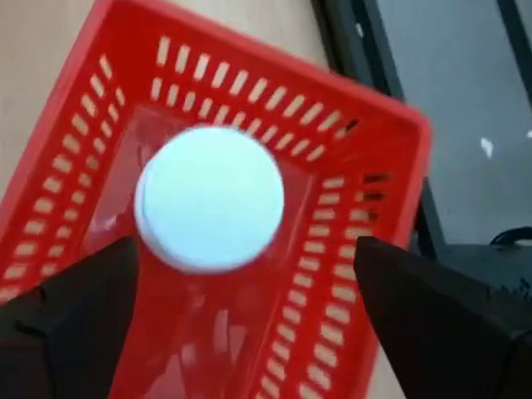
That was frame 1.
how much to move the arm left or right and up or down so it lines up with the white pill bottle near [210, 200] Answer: Left: 10 mm and up: 19 mm.
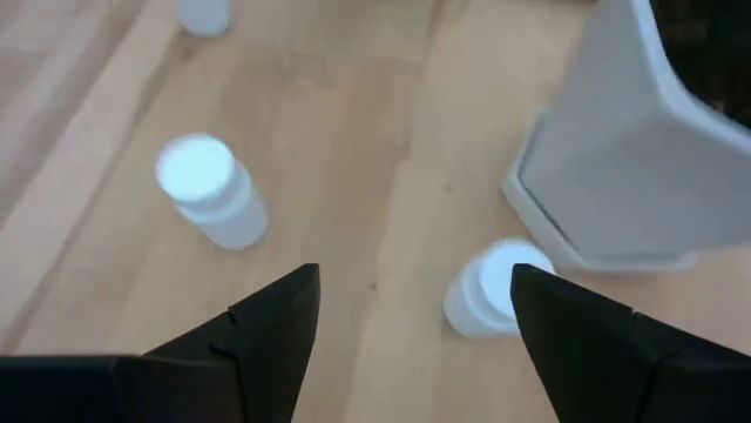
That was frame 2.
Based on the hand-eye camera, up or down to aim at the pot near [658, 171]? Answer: Up.
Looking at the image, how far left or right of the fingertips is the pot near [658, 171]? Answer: Right: 95 mm.
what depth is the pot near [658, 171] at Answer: 143 mm.
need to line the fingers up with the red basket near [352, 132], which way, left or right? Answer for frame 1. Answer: Right.
